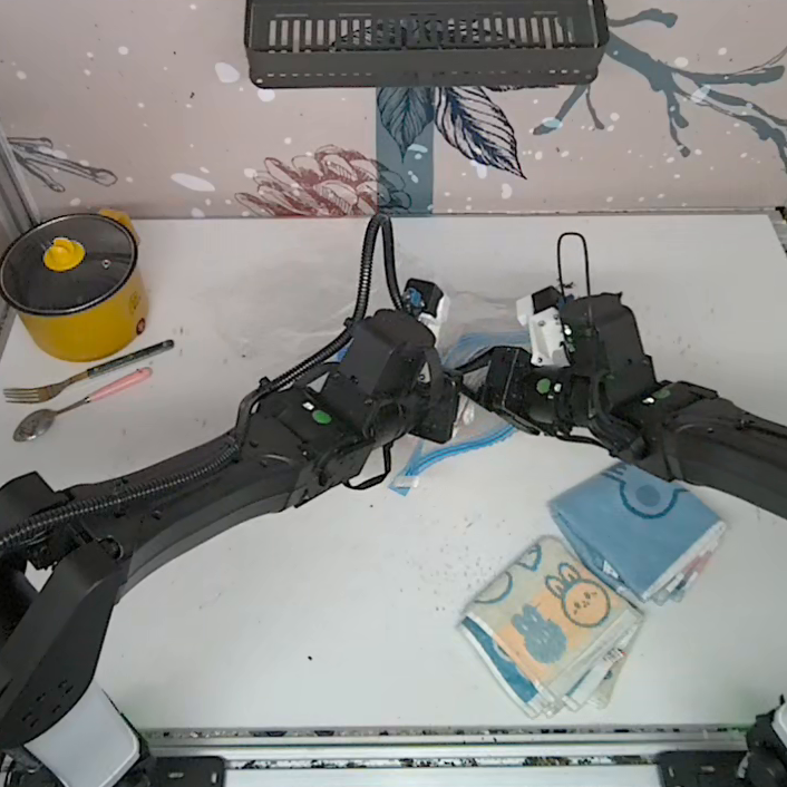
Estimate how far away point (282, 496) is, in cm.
58.5
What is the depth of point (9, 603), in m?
0.47
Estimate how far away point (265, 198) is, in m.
1.25
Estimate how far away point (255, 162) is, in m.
1.20
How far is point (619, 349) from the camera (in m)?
0.71
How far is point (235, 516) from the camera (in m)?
0.55
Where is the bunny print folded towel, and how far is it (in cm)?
(540, 593), 85.0 cm
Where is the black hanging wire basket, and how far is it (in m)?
(301, 33), 0.948 m
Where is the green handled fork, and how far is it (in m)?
(17, 396), 1.029 m
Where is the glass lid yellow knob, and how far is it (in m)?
(71, 262), 1.004 m
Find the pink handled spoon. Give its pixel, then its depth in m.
(39, 420), 1.015 m
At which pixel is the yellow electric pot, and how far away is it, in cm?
(75, 283), 100.0 cm
